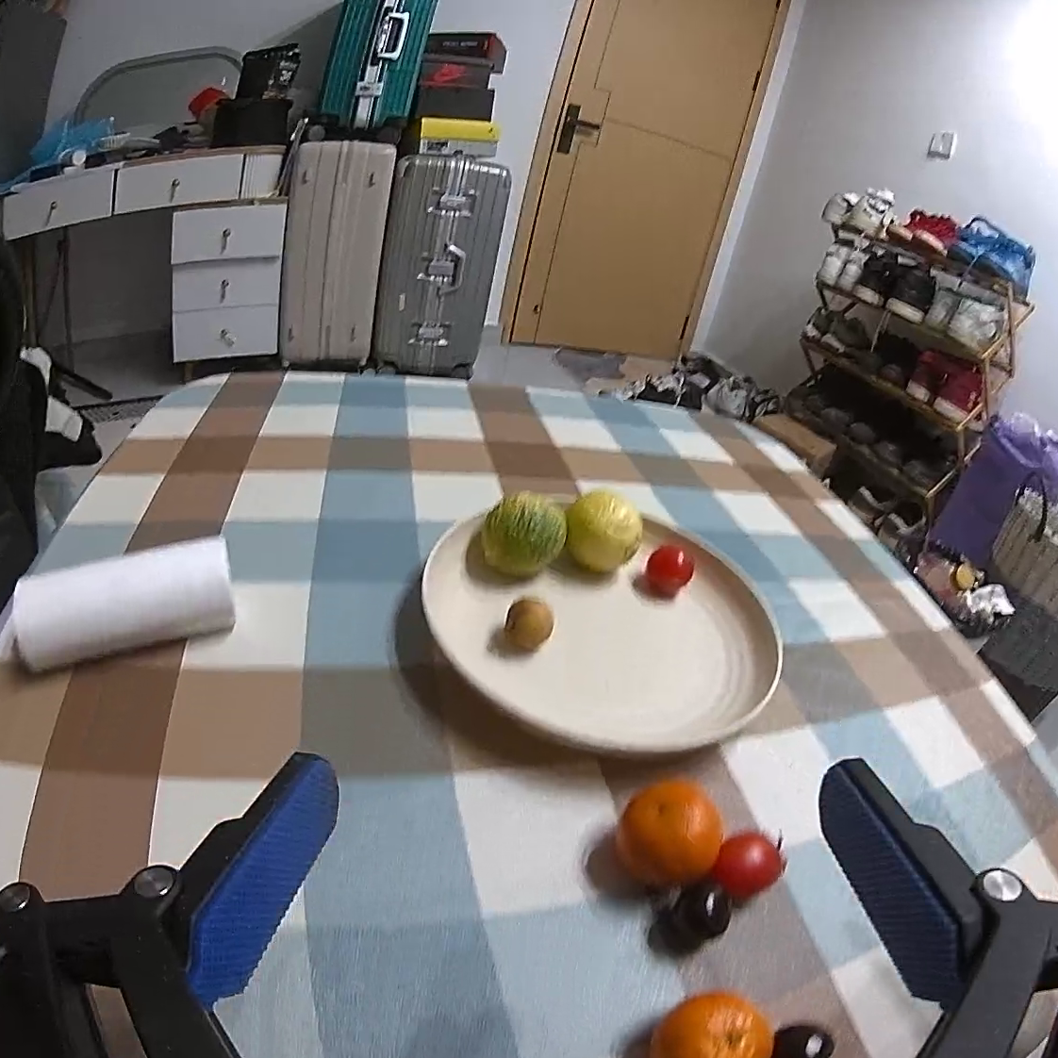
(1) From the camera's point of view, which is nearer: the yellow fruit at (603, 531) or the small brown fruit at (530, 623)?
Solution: small brown fruit
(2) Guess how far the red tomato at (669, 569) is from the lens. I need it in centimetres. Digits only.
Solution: 35.2
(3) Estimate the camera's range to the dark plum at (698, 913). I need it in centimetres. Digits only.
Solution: 18.6
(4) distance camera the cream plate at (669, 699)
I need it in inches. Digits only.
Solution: 11.7
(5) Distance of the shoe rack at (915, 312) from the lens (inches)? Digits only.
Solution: 52.8
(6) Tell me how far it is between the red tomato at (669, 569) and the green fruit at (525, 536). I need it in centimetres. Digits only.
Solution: 9.2
